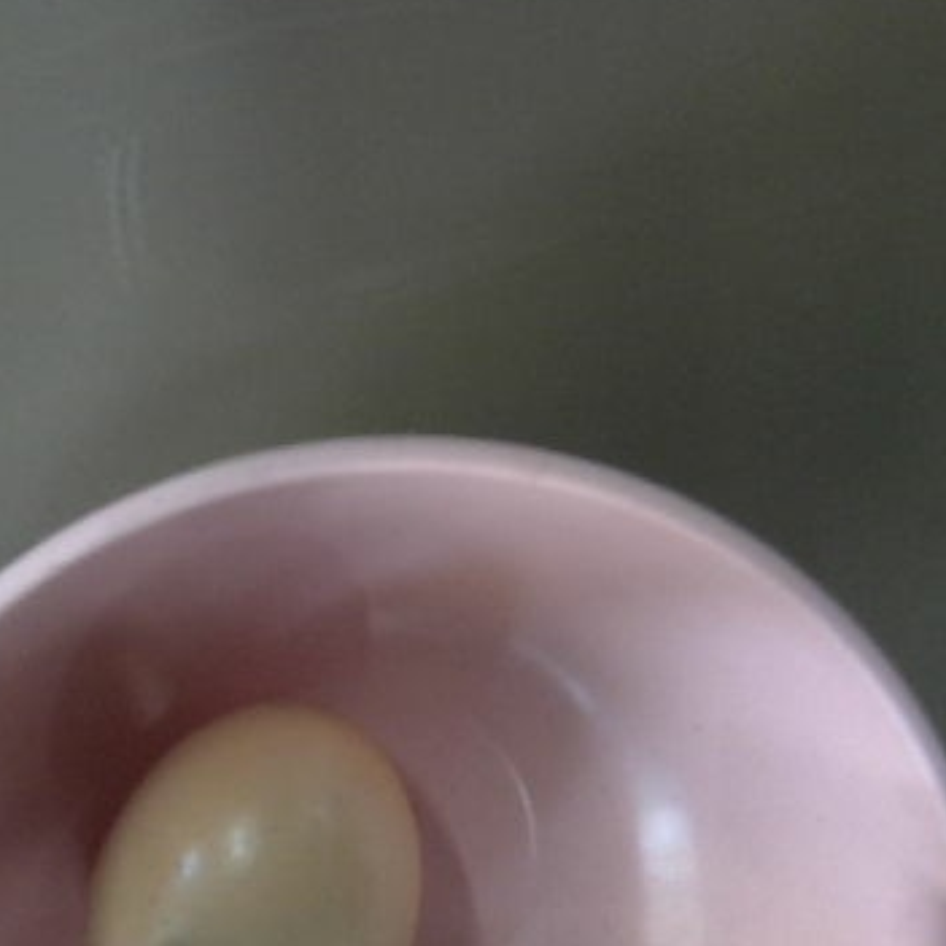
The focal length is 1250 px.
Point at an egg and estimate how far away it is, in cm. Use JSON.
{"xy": [257, 879], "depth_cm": 15.6}
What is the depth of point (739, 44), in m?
0.173
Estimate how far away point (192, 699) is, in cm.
17.1
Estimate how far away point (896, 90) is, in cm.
17.5
